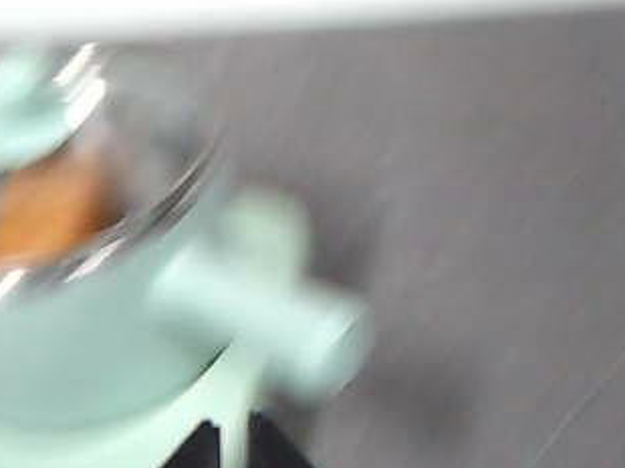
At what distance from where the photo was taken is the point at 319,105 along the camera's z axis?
0.675m

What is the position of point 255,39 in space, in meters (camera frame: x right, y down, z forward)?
(-0.049, -0.166, 0.770)

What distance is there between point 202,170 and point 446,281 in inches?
7.52

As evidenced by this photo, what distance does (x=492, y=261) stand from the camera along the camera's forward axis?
520 mm

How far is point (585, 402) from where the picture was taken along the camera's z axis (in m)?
0.435

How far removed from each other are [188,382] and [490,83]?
0.369 m

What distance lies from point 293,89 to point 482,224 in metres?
0.218

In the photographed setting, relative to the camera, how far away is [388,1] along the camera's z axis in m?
0.770

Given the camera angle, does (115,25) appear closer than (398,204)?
No

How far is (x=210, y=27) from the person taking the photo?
31.49 inches

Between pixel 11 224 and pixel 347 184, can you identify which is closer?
pixel 11 224

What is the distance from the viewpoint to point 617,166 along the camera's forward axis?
0.572m

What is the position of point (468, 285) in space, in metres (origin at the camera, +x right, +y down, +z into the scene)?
(0.085, 0.028, 0.506)

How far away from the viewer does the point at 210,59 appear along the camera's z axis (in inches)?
29.72

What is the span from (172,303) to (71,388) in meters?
0.055

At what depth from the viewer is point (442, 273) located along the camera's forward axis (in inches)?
20.31

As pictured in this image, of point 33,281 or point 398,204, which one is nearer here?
point 33,281

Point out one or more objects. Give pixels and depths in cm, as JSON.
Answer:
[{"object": "lid", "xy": [39, 132], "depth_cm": 36.8}, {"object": "steamer", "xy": [73, 325], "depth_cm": 34.7}, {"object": "orange-brown potato", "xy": [45, 216], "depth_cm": 37.5}]
